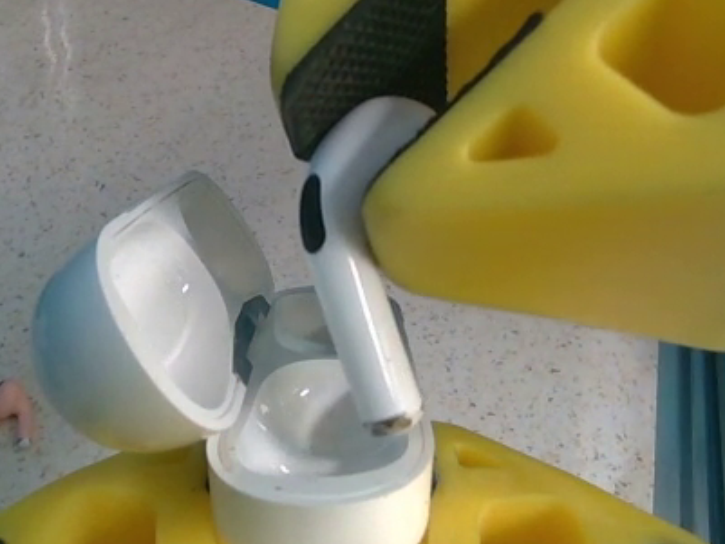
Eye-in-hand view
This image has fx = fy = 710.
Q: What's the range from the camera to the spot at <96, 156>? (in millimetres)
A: About 457 mm
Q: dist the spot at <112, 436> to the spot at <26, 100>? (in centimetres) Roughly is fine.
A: About 50 cm
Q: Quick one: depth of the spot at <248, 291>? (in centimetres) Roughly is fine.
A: About 8 cm
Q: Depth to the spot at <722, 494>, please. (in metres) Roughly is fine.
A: About 0.39 m
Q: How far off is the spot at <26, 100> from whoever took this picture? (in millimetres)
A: About 483 mm
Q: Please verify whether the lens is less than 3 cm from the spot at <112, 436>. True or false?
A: False
